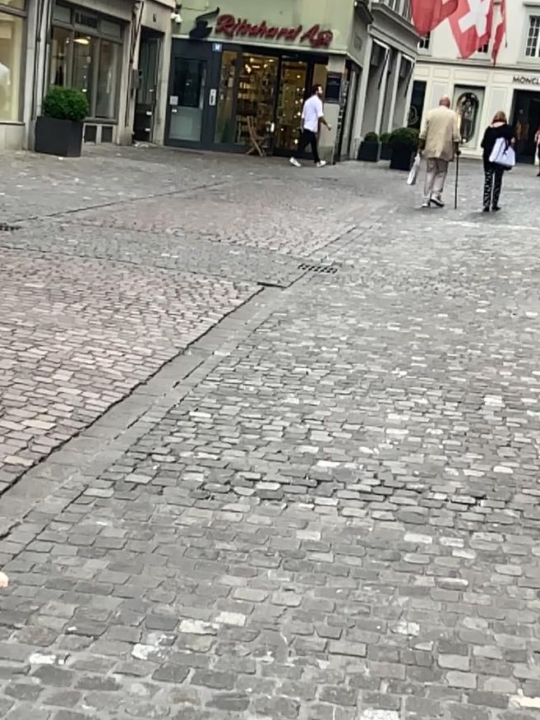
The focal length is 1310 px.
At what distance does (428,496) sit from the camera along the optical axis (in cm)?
473

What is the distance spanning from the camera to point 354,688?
10.2ft

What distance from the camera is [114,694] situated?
295cm

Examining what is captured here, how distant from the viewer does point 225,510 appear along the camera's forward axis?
4449 millimetres

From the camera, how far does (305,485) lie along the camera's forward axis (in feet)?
15.7

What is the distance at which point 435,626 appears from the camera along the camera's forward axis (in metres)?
3.56
